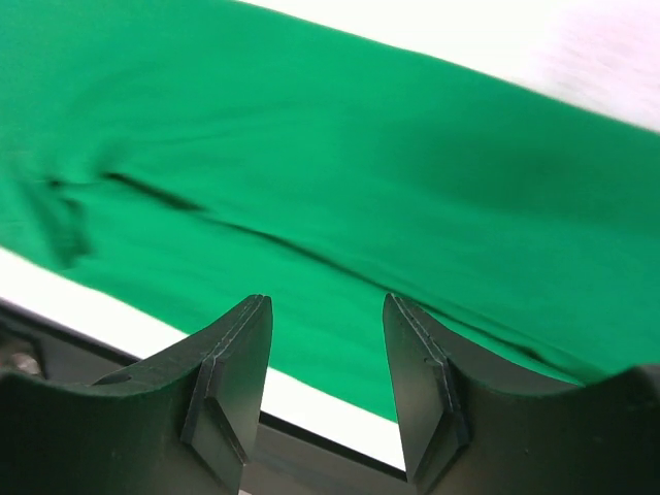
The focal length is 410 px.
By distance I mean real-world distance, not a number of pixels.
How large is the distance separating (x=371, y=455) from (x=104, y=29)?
13.51 inches

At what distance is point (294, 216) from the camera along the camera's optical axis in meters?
0.223

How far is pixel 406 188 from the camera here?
19.6 cm

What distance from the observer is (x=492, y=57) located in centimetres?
16.1

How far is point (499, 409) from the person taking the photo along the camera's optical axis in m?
0.050

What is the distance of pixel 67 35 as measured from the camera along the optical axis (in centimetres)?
20.7

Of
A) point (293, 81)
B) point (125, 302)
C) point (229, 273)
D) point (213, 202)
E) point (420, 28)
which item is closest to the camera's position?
point (420, 28)

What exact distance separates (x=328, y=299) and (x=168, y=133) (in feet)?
0.432

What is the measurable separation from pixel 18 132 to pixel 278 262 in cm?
18.5

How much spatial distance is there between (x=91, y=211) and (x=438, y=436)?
27.1 cm

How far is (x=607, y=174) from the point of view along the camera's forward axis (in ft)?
0.542

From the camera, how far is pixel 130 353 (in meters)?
0.363

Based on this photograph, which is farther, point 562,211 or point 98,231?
point 98,231

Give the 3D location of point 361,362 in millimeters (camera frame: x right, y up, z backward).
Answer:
(22, -78, -272)

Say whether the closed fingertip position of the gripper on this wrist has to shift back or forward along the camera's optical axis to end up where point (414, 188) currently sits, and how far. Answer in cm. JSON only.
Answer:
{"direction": "forward", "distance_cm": 4.5}

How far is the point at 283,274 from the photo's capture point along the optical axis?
0.815 ft

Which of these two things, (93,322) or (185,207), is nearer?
(185,207)

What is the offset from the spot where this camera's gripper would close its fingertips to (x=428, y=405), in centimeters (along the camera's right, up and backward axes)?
(2.4, -1.5, 6.5)

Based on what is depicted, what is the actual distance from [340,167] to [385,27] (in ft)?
0.211

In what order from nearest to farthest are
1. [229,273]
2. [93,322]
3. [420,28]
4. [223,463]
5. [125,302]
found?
1. [223,463]
2. [420,28]
3. [229,273]
4. [125,302]
5. [93,322]

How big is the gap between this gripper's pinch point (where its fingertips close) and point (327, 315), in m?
0.110

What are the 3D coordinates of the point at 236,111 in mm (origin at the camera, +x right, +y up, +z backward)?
(-46, 67, -203)

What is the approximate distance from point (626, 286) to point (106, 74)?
0.918ft

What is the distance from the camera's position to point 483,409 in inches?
2.16

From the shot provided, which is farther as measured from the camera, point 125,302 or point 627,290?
point 125,302

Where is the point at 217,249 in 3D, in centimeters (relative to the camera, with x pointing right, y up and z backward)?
(-6.9, -0.2, -25.4)

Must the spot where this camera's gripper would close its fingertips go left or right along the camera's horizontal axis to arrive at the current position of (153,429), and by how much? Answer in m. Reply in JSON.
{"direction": "left", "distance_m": 0.019}
